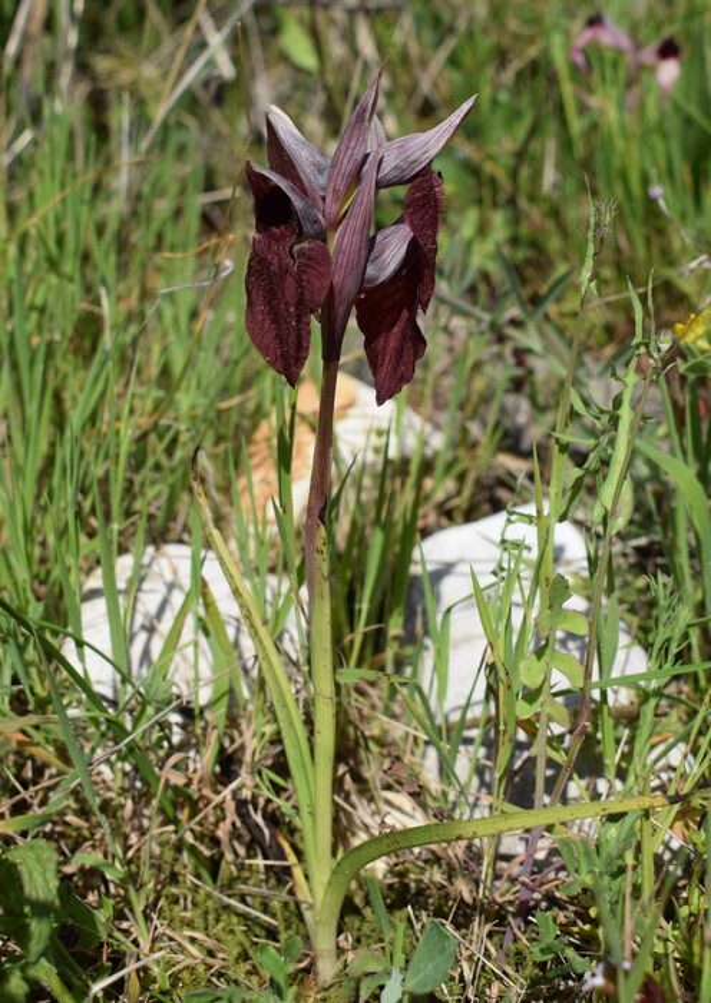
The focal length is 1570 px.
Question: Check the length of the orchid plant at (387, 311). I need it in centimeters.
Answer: 18.8 cm

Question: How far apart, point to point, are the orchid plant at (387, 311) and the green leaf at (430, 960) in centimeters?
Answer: 14.1 cm

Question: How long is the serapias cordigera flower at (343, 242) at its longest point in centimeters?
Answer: 6.6 cm

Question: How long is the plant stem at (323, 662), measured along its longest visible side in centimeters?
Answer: 13.8 cm

